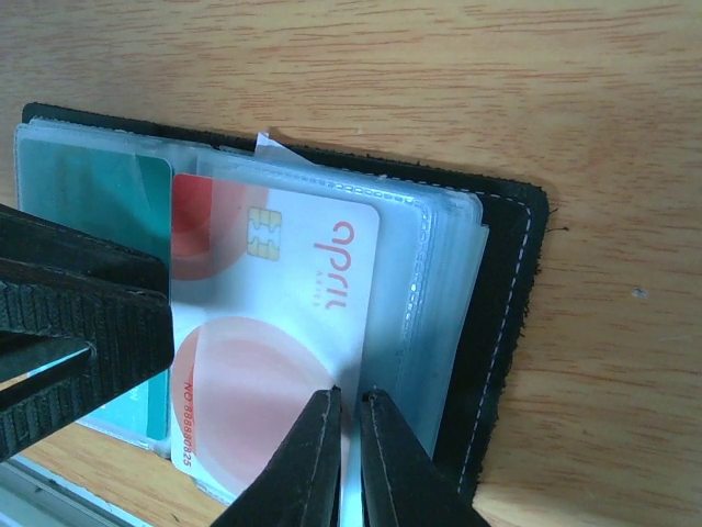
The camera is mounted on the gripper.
Image-frame vertical shift to point the gripper at the card holder seen at 516,208 = Up
the teal credit card seen at 105,194 distance along gripper axis = 4 cm
fingertip advance needed to reach the card holder seen at 516,208 = 1 cm
side shift to align with the teal credit card seen at 105,194 = 7 cm to the left
